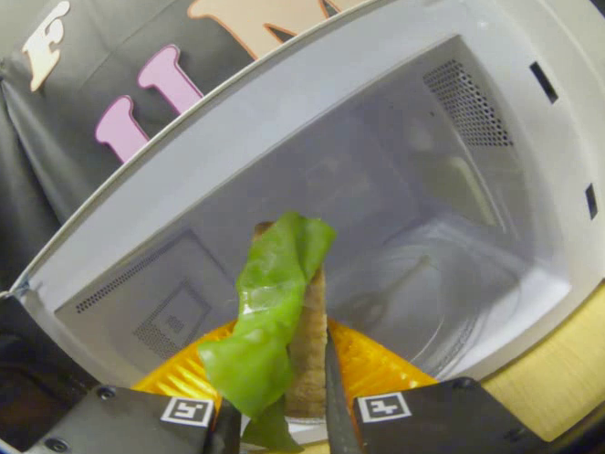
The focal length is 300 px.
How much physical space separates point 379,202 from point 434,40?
30.9cm

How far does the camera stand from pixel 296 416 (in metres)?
0.085

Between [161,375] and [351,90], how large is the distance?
5.13 inches

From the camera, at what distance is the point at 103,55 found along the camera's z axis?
47.0cm

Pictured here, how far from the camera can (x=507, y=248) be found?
0.615ft

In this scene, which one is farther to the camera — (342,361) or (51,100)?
(51,100)

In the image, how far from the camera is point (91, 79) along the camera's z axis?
49.4 centimetres

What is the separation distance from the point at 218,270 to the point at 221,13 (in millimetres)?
559

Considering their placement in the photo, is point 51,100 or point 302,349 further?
point 51,100

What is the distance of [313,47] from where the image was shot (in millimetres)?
81

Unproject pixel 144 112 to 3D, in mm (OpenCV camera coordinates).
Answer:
(-336, -270, 517)

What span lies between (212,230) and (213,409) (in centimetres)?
36.1

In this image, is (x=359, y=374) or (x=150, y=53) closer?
(x=359, y=374)

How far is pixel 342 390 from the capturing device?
0.259ft

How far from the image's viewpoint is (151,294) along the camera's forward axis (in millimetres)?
249

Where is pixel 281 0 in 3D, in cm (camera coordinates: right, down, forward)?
(-3.0, -50.0, 41.2)

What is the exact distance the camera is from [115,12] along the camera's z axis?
1.387 ft

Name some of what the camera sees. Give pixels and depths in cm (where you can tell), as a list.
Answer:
- white microwave [322,76]: 8.5 cm
- food [273,318]
